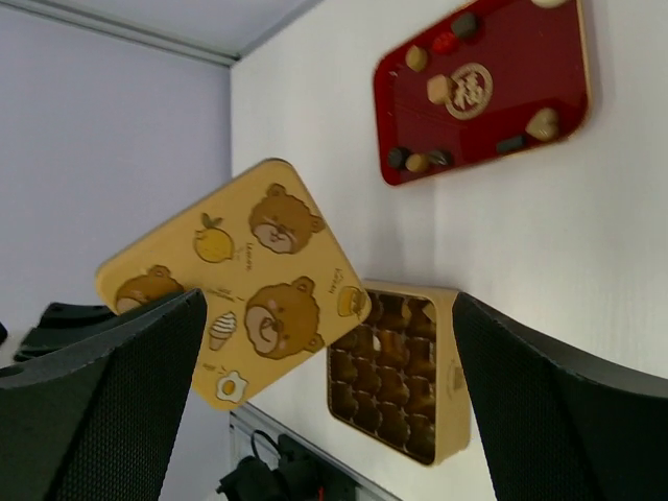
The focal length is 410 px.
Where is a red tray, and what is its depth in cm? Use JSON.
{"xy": [520, 67], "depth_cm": 38.3}
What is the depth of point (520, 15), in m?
0.382
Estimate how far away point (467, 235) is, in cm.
43.5
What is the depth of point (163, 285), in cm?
31.2
